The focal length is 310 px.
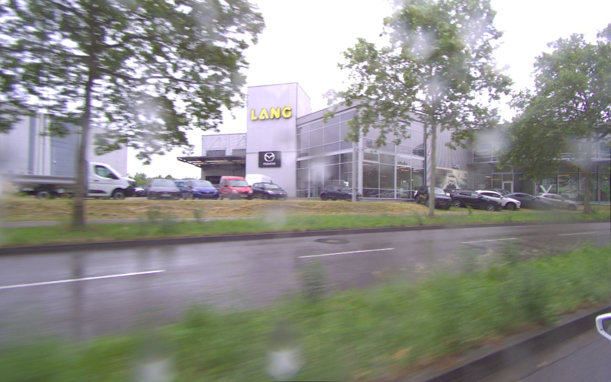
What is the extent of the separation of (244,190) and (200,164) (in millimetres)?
29844

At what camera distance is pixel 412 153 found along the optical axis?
116 feet

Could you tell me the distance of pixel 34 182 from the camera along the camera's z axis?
58.1 feet

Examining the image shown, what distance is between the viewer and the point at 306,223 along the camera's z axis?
38.5ft

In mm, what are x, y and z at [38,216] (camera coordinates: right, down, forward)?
(-10924, 921, 12733)

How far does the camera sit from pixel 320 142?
34611 millimetres

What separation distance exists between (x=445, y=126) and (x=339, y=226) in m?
11.0

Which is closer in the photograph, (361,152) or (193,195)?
(193,195)

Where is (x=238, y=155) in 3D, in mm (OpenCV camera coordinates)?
(-9431, -4914, 42403)

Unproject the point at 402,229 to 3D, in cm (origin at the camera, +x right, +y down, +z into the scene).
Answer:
(387, 140, 1286)

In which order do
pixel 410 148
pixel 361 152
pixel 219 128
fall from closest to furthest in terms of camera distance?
pixel 219 128
pixel 361 152
pixel 410 148

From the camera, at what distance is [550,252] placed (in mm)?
6741

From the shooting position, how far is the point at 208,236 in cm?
929

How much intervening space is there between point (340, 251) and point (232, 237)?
3599 millimetres

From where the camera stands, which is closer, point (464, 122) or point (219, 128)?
point (219, 128)

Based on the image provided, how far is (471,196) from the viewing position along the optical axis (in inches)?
1106

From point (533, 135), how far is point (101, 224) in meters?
31.1

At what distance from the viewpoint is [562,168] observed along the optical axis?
1743 inches

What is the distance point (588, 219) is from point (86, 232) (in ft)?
85.6

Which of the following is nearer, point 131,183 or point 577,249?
point 577,249

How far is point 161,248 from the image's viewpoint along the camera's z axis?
907cm

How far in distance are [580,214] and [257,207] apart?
66.8 ft

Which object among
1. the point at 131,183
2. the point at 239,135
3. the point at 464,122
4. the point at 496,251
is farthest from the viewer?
the point at 239,135
